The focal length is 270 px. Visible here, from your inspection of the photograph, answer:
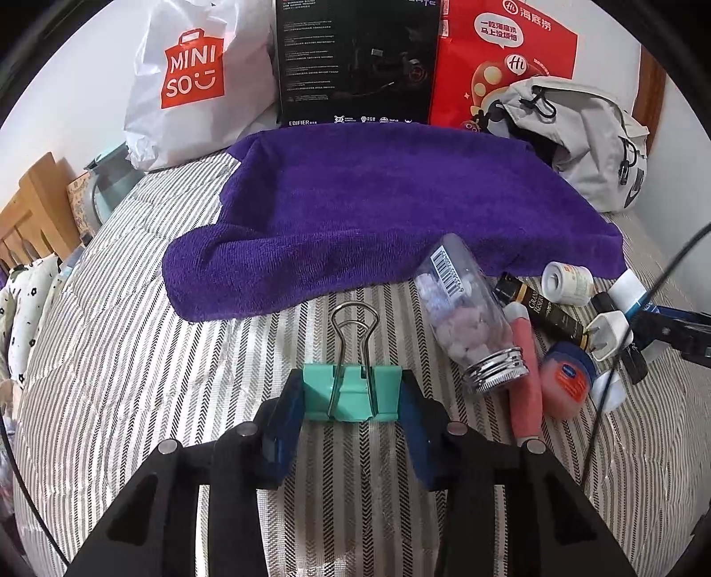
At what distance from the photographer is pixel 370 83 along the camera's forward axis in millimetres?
273

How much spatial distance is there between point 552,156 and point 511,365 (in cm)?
35.9

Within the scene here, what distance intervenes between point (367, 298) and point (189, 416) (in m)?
0.117

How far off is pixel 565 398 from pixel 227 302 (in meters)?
0.183

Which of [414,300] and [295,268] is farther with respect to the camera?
[414,300]

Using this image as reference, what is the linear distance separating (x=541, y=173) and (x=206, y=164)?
422 millimetres

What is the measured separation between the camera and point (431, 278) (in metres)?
0.133

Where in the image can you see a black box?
[356, 62]

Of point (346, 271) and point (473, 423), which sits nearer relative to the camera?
point (473, 423)

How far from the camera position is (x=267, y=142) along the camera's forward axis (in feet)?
0.765

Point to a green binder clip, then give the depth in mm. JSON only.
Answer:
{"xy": [351, 393], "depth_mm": 110}

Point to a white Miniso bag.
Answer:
(196, 80)

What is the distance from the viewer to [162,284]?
16.5 centimetres

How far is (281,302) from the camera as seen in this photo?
0.476 feet

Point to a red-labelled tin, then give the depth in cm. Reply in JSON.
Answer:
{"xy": [569, 384], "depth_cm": 10.1}

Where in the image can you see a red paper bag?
(502, 67)

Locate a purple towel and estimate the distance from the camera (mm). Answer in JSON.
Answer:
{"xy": [400, 209], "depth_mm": 202}

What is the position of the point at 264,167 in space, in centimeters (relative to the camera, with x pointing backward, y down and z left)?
(-21.6, -12.8, 7.9)

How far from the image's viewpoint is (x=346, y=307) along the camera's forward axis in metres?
0.153

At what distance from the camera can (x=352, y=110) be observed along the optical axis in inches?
12.06

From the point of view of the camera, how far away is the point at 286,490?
0.095m

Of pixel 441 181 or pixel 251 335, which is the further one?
pixel 441 181

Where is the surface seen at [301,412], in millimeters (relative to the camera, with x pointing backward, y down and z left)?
(-103, 42, 20)
